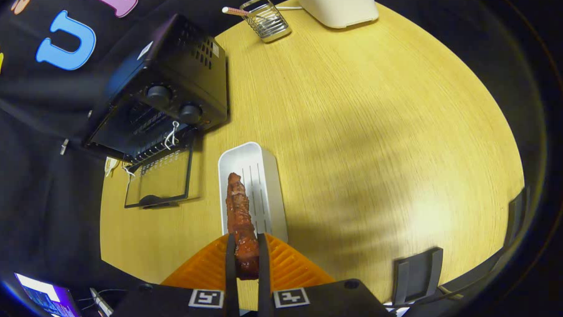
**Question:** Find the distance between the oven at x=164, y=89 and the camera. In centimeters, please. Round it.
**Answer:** 23

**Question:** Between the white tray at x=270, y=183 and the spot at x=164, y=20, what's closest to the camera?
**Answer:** white tray at x=270, y=183

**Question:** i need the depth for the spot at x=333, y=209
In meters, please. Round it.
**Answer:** 0.23

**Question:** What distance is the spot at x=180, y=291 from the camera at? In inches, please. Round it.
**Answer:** 2

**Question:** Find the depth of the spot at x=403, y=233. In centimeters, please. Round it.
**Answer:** 18

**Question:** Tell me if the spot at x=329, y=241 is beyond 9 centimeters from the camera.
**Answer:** yes

